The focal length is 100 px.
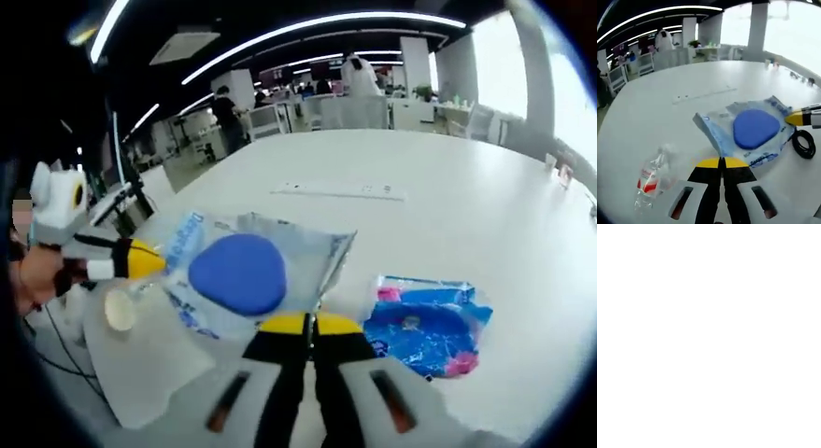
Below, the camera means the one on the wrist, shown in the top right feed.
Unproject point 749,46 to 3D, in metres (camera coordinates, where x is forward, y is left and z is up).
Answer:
(2.364, -1.163, 2.005)

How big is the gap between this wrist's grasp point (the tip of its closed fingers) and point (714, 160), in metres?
0.025

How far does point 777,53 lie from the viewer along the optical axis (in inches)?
65.73

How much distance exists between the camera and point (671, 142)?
0.236m

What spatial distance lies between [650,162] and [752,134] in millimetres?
190

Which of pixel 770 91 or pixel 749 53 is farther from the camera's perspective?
pixel 749 53

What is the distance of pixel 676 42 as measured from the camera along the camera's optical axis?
4.160 meters

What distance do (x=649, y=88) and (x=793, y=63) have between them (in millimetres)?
2534

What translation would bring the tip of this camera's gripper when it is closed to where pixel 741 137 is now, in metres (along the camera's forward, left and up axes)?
(0.024, -0.041, 0.015)

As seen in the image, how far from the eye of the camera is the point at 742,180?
0.062m

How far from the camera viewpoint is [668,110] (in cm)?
33.4

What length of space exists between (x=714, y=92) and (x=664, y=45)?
2222 mm

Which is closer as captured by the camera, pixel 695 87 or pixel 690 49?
pixel 695 87

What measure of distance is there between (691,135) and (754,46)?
3064mm

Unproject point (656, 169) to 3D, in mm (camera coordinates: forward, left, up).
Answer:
(133, 93, -96)

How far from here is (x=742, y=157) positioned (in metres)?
0.128

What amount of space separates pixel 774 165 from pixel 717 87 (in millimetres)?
386

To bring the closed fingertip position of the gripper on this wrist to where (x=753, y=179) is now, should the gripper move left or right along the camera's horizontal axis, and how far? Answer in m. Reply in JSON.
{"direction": "right", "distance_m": 0.023}

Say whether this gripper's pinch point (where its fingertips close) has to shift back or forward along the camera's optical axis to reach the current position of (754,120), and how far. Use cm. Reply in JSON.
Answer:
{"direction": "forward", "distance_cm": 5.0}

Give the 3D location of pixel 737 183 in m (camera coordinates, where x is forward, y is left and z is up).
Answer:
(0.059, -0.021, -0.054)

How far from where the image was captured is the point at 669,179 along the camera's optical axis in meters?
0.146

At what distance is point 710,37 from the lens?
4.012 meters

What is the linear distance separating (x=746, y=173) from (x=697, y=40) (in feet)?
11.911

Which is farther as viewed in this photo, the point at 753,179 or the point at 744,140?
the point at 744,140

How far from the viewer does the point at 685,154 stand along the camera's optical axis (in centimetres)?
21.1

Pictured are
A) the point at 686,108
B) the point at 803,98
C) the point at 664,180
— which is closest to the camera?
the point at 664,180

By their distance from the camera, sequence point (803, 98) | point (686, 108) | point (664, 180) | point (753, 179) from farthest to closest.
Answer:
1. point (803, 98)
2. point (686, 108)
3. point (664, 180)
4. point (753, 179)
